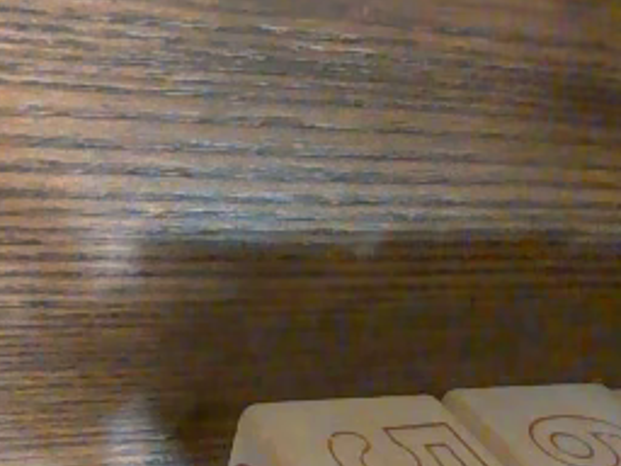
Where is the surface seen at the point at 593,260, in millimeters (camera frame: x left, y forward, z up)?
(-38, 118, -4)

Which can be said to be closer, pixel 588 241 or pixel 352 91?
pixel 352 91

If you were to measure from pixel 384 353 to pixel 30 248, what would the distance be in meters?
0.05

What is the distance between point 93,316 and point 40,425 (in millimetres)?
16

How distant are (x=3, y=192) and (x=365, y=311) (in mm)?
49

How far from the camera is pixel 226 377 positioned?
9.8 centimetres

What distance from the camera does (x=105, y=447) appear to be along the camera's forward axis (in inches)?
3.72

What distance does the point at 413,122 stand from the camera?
96 millimetres

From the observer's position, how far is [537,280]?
0.12m

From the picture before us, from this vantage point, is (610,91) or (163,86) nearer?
(163,86)

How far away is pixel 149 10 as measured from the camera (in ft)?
0.25

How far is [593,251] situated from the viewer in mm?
117

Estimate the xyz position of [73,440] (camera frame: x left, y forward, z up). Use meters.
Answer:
(0.029, 0.092, -0.025)

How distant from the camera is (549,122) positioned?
0.10 meters

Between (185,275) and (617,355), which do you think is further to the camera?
(617,355)

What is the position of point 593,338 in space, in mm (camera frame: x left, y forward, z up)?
(-41, 125, -16)

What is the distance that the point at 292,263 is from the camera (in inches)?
3.79

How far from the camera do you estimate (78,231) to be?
3.25 inches

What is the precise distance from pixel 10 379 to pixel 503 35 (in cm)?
6.9

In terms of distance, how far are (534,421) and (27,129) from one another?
0.07m

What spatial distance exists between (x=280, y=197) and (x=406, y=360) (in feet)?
0.11

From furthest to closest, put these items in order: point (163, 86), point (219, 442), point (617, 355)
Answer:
point (617, 355) → point (219, 442) → point (163, 86)

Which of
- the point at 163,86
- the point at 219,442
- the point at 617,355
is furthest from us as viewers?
the point at 617,355
